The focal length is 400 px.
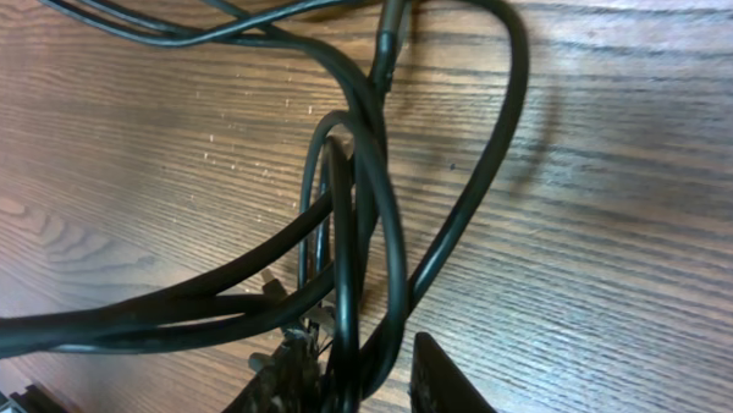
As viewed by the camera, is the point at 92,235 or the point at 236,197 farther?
the point at 92,235

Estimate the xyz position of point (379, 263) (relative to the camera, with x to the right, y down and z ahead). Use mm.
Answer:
(5, 24, 165)

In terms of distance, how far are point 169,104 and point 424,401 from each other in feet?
0.677

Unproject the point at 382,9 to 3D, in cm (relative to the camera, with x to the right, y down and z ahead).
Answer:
(0.6, -6.8, 13.6)

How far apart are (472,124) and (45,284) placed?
0.399m

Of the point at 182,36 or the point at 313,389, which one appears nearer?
the point at 313,389

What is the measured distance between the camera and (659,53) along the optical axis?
0.105 metres

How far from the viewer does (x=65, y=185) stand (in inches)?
11.62

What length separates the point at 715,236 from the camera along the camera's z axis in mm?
107

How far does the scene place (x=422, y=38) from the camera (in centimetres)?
13.7

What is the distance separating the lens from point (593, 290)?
0.125 m

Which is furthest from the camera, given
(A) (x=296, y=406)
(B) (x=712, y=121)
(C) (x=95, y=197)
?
(C) (x=95, y=197)

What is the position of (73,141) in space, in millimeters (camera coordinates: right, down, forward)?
(-204, -46, 276)

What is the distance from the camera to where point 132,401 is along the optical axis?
309 millimetres

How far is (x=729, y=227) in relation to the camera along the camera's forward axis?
10.5 centimetres

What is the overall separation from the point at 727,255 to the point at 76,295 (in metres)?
0.403

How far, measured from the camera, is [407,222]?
6.08 inches

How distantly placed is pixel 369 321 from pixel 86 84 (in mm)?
237

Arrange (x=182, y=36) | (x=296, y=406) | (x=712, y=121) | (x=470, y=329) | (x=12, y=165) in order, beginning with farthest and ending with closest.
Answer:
(x=12, y=165)
(x=182, y=36)
(x=470, y=329)
(x=712, y=121)
(x=296, y=406)

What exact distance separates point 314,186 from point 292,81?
4.6 cm

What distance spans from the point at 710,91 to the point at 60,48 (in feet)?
1.118

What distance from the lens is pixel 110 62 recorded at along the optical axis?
0.236 meters

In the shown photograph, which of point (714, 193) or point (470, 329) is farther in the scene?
point (470, 329)
